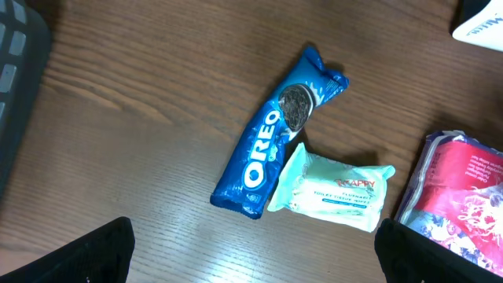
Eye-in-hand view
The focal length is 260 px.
Getting the TCP in line with the blue Oreo pack at (313, 83) takes 2.4in right and 0.4in up.
The approach-axis offset between the TCP and the pale green tissue pack at (332, 191) is 5.6in.
Lining my fingers up with the pale green tissue pack at (332, 191) takes a sideways move of 3.2in right.
Only counting the approach direction, the blue Oreo pack at (313, 83) is forward of the fingertip plane by 7.5in.
